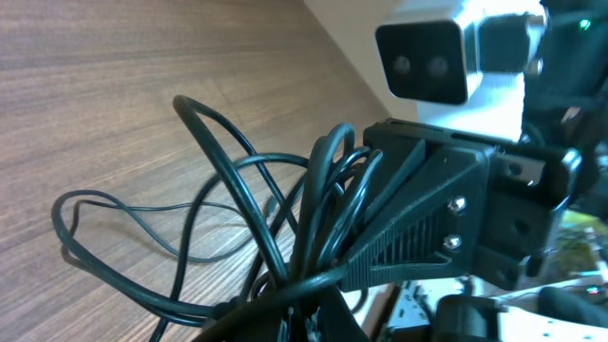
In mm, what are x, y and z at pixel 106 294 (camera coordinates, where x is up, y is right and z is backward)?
(-107, -174, -268)

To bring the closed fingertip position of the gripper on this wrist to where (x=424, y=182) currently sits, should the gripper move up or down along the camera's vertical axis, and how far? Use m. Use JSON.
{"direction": "up", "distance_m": 0.029}

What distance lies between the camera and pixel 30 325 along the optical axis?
0.757 feet

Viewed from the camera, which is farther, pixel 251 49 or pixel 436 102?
pixel 251 49

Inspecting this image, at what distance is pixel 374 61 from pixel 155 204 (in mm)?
656

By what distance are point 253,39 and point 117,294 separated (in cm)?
48.8

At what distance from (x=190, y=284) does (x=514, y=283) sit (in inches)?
11.14

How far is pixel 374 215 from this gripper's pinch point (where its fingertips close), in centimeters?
4.9

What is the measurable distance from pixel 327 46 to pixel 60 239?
69.3 cm

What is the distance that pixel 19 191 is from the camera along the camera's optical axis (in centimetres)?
26.4

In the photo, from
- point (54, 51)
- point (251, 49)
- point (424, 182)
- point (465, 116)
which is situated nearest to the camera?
point (424, 182)

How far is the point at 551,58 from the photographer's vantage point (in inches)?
6.55

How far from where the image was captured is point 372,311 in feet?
1.484

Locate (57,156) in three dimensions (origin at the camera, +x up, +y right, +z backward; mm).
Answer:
(15, -238, -294)

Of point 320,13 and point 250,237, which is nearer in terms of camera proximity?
point 250,237

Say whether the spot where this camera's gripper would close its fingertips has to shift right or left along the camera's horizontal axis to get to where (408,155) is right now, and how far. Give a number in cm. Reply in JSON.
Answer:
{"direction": "right", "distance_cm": 5.1}

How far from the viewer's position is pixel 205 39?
1.659 ft

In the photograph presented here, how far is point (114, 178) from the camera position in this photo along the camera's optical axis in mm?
317

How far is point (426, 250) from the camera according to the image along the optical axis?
14.5cm

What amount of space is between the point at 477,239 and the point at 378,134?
0.074 meters

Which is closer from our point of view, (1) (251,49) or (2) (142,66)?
(2) (142,66)

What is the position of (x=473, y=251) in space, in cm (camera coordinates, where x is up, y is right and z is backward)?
(-3.9, 8.4, -15.1)

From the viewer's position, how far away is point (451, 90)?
138 millimetres

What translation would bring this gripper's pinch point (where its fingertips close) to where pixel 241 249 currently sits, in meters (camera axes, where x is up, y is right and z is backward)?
(-0.059, -0.074, -0.274)

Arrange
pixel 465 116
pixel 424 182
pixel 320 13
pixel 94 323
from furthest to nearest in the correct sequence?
pixel 320 13 > pixel 94 323 > pixel 465 116 > pixel 424 182

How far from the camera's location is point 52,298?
0.245 meters

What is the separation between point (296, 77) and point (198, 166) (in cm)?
32.0
